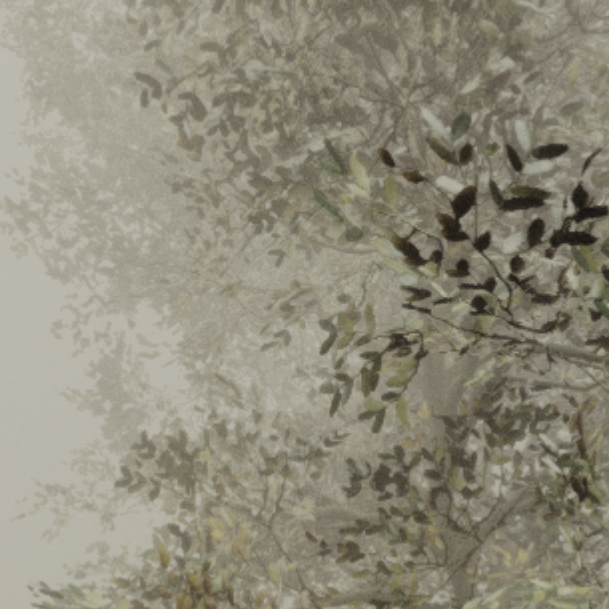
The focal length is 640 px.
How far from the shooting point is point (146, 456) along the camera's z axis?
6168 mm

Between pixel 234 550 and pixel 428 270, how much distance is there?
8.35 feet

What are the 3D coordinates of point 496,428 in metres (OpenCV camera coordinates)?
(1.61, 1.05, 5.08)

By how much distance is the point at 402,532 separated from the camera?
510cm

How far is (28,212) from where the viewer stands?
1005 cm

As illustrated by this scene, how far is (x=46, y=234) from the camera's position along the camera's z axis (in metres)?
10.7

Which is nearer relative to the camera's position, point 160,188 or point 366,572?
point 366,572

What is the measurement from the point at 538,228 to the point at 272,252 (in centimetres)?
296

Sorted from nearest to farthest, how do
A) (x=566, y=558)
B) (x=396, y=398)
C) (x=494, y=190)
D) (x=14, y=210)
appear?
(x=494, y=190), (x=396, y=398), (x=566, y=558), (x=14, y=210)

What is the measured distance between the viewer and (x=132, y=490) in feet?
20.4

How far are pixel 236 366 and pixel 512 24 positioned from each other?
10.4 metres

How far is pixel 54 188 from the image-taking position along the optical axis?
10042 mm

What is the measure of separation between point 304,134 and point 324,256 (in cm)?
330

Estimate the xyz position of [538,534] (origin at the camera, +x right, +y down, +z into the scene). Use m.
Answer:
(3.45, 3.39, 8.62)

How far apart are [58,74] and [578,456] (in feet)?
27.0

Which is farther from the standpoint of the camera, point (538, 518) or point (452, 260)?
point (538, 518)

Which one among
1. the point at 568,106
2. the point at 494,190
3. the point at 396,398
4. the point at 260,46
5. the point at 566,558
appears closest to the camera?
the point at 494,190

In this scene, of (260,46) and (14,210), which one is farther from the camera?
(14,210)

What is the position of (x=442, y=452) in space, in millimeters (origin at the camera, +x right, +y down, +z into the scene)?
(1204, 1299, 5296)

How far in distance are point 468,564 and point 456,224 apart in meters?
3.79

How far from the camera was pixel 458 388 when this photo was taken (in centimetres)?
761

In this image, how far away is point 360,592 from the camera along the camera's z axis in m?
7.94

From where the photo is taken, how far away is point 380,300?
462 inches
